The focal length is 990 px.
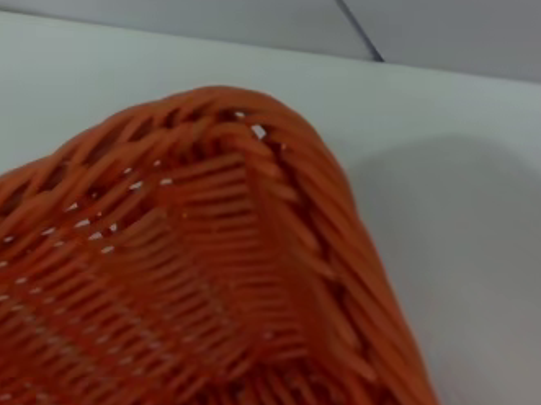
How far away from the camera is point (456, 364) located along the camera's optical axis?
30.8 centimetres

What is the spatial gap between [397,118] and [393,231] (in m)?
0.04

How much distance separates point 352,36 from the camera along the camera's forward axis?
1.160ft

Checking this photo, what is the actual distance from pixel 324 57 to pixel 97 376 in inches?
5.63

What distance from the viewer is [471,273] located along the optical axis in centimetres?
31.9

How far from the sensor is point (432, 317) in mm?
317

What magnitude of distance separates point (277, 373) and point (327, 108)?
0.10 meters

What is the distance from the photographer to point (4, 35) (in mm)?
438

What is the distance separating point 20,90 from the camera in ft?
1.38

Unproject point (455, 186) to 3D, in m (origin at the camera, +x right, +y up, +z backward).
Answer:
(0.062, 0.005, -0.333)

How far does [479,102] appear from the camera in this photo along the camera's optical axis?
34.4cm

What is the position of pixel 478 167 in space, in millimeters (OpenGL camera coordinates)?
(70, 12, -333)

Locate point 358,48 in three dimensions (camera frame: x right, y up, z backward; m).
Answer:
(0.032, 0.057, -0.360)

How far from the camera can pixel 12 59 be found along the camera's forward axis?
429mm

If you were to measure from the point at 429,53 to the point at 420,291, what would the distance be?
0.278 feet

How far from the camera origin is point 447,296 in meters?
0.32
